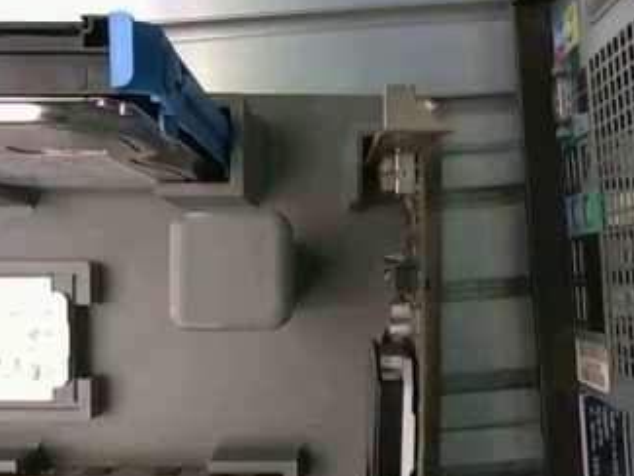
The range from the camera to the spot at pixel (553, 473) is 0.30 meters.
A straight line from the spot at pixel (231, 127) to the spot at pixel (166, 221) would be 0.06 meters long.
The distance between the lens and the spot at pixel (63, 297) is 0.31 meters.
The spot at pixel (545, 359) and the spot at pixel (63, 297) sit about 0.20 meters from each other.
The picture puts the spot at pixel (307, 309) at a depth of 0.32 meters.
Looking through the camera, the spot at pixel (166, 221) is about 0.33 meters away.
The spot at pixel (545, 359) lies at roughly 0.31 meters from the camera.
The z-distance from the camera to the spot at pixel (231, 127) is 0.29 meters.
